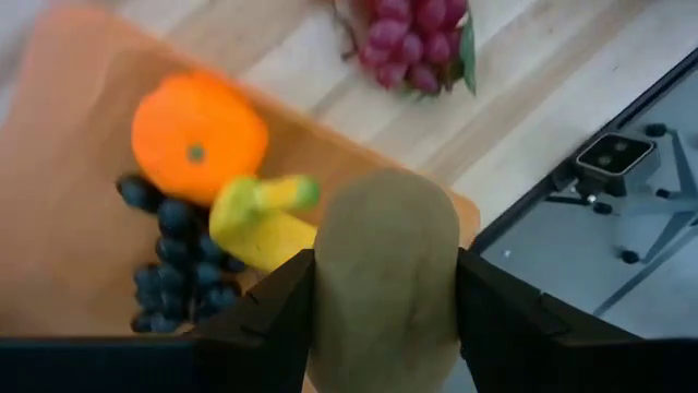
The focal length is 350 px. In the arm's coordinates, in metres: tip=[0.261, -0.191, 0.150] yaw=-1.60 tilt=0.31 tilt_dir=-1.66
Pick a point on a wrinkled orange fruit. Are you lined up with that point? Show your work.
Wrinkled orange fruit: pixel (200, 135)
Going straight down, the gripper lands at: (384, 261)
Gap right in the image ≈ -0.059 m
Gap up in the image ≈ 0.023 m
Image right, in the arm's axes = (cos(yaw), sin(yaw)) = (cos(-1.60), sin(-1.60)) = (-0.029, -1.000)
Image up, in the arm's axes = (-sin(yaw), cos(yaw)) = (1.000, -0.029)
Move = gap right × image right + gap up × image up = -0.059 × (-0.029, -1.000) + 0.023 × (1.000, -0.029) = (0.025, 0.058) m
Goal = tip + move = (0.261, -0.191) + (0.025, 0.058) = (0.286, -0.133) m
Length of the move = √(0.025² + 0.058²) = 0.063 m
Lined up (within 0.02 m)? 0.063 ≥ 0.02, so no
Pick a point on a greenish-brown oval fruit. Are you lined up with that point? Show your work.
Greenish-brown oval fruit: pixel (384, 349)
Going straight down, the gripper lands at: (384, 261)
Gap right in the image ≈ -0.010 m
Gap up in the image ≈ -0.009 m
Image right, in the arm's axes = (cos(yaw), sin(yaw)) = (cos(-1.60), sin(-1.60)) = (-0.029, -1.000)
Image up, in the arm's axes = (-sin(yaw), cos(yaw)) = (1.000, -0.029)
Move = gap right × image right + gap up × image up = -0.010 × (-0.029, -1.000) + (-0.009) × (1.000, -0.029) = (-0.009, 0.010) m
Goal = tip + move = (0.261, -0.191) + (-0.009, 0.010) = (0.252, -0.181) m
Length of the move = √((-0.009)² + 0.010²) = 0.013 m
Lined up (within 0.02 m)? 0.013 < 0.02, so yes
